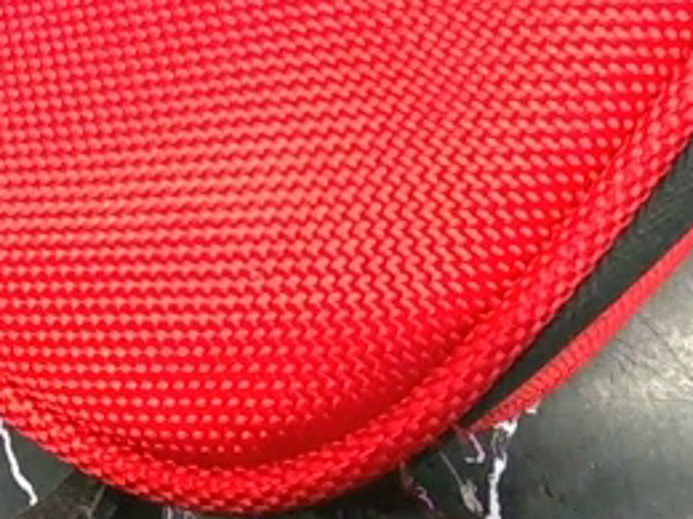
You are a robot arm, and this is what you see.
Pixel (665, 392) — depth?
The camera is 18.2 centimeters from pixel (665, 392).
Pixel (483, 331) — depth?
The camera is 10.2 centimeters from pixel (483, 331).
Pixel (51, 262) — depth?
The camera is 11.0 centimeters from pixel (51, 262).
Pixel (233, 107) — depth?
The camera is 11.0 centimeters from pixel (233, 107).
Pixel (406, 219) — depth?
The camera is 10.4 centimeters from pixel (406, 219).
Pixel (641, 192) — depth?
The camera is 10.1 centimeters from pixel (641, 192).
